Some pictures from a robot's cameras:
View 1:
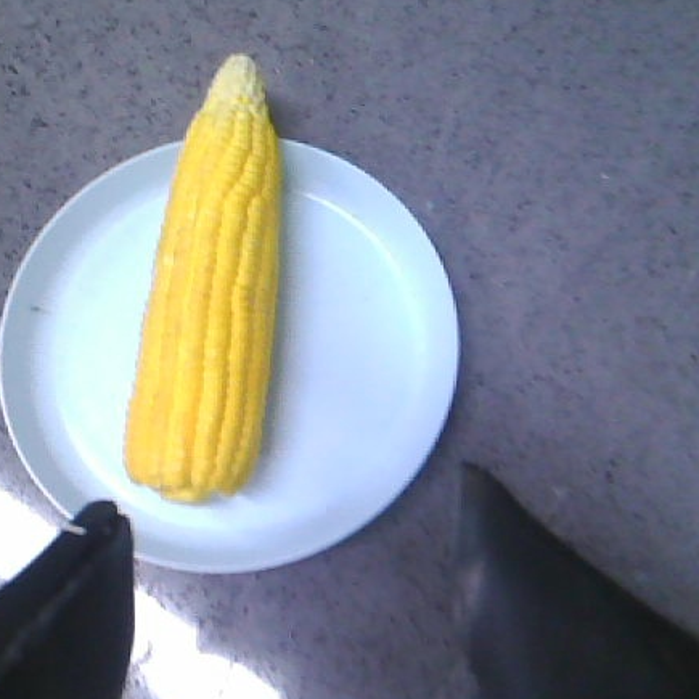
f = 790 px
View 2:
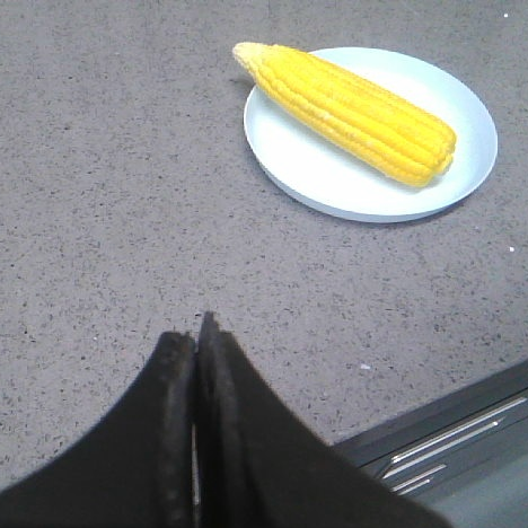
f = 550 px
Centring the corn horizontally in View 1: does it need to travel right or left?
right
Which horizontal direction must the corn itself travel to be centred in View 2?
left
